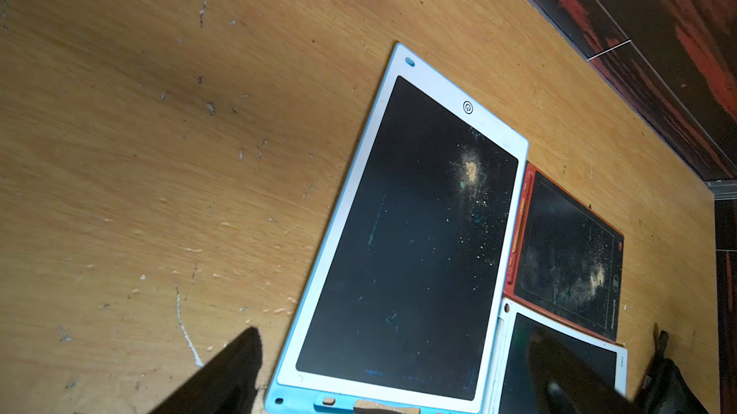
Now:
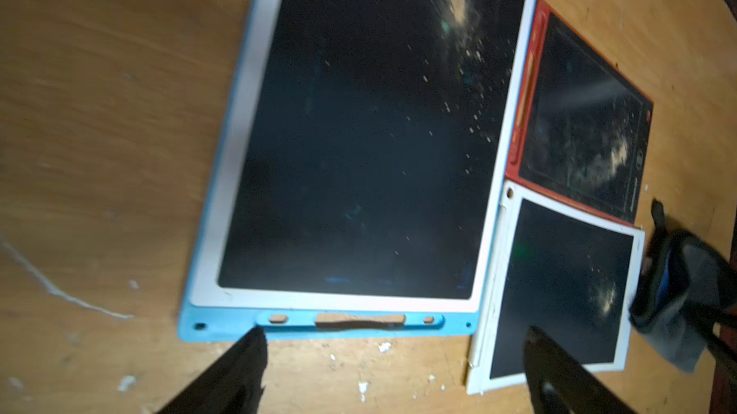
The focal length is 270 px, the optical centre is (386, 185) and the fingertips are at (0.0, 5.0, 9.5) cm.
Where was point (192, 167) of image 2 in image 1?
[294, 278]
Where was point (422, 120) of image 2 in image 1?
[443, 249]
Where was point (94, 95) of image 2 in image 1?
[251, 231]
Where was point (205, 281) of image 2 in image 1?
[288, 364]
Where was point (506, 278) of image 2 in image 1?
[503, 383]
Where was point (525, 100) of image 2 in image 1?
[519, 233]
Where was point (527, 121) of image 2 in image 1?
[520, 249]
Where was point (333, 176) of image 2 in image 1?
[381, 288]
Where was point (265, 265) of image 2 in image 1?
[328, 355]
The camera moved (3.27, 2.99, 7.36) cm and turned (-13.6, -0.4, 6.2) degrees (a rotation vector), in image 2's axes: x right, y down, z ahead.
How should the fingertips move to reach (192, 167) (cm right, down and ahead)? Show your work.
Match in image 1: (294, 278)
Lens distortion: small
With the camera's turn undone = (294, 278) rotated by (13.6, 0.4, -6.2) degrees = (308, 219)
Shift in x = 308 - 192 = 116 px
Pixels from centre = 308 - 386 = -78 px
Depth = (focal length × move right - pixels from centre × move ahead) / shift = (270 × 3.27 - (-78) × 7.36) / 116 = (882.9 - (-574.08)) / 116 = 1456.98 / 116 = 12.6 cm
Right of the camera = (x - centre x) × depth / focal length = (192 - 386) × 12.6 / 270 = -9.1 cm
Down from the camera = (y - centre y) × depth / focal length = (167 - 185) × 12.6 / 270 = -0.8 cm
Offset = (right, down, depth) - fingertips = (-9.1, -0.8, 12.6) - (0.0, 5.0, 9.5) = (-9.1, -5.8, 3.1) cm
Would the fingertips close on that exact spot? no
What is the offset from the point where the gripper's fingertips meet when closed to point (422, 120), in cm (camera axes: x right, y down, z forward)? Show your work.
Match in image 1: (443, 249)
Lens distortion: small, but non-square pixels can throw off triangulation
Estimated depth ≈ 18.0 cm
Right of the camera ≈ 2.4 cm
Down from the camera ≈ -4.1 cm
Offset = (right, down, depth) - fingertips = (2.4, -4.1, 18.0) - (0.0, 5.0, 9.5) = (2.4, -9.1, 8.5) cm
Would the fingertips close on that exact spot? no
